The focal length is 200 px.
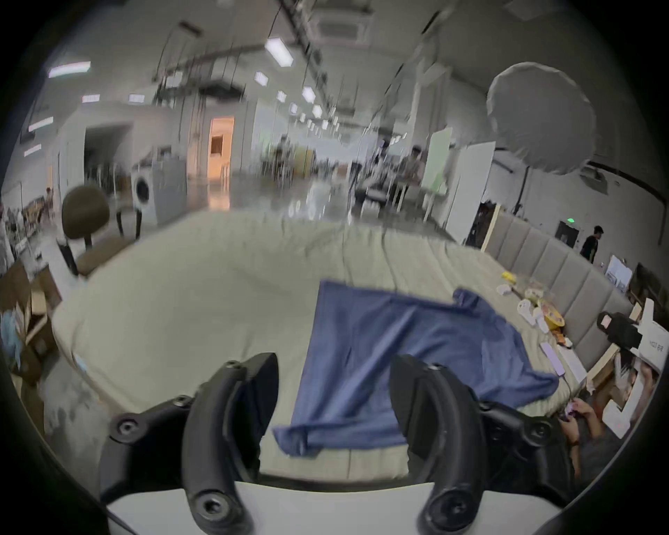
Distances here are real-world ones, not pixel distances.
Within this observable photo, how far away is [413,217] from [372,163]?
1.472 m

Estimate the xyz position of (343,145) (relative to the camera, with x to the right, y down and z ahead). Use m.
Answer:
(0.312, -4.532, 6.425)

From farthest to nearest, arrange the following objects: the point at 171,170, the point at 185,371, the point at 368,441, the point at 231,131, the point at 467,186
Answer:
the point at 231,131 → the point at 467,186 → the point at 171,170 → the point at 185,371 → the point at 368,441

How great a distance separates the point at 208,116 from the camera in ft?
15.417

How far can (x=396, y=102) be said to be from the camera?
207.69 inches

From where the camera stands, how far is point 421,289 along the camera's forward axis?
2.045ft

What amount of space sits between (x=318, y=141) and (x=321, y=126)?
0.581m

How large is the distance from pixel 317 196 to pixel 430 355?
444.0 cm

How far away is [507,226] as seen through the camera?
37.50 inches

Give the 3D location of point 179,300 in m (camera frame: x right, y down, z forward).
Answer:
(-0.385, 0.078, 0.391)

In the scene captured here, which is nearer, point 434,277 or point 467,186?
point 434,277

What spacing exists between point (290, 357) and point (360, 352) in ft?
0.442

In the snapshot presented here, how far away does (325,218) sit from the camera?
3017 mm

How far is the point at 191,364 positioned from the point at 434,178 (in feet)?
14.861

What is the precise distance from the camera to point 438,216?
12.181 feet

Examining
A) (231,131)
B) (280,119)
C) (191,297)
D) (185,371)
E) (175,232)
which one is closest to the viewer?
(185,371)

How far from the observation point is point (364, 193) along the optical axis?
3886mm

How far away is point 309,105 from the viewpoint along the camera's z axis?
5.653 metres

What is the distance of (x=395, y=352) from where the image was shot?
14.77 inches

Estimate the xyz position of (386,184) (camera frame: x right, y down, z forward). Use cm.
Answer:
(112.8, -182.3, 397.5)

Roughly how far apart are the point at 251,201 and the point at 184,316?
355.9cm

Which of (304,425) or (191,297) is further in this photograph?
(191,297)

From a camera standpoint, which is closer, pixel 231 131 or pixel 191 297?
pixel 191 297
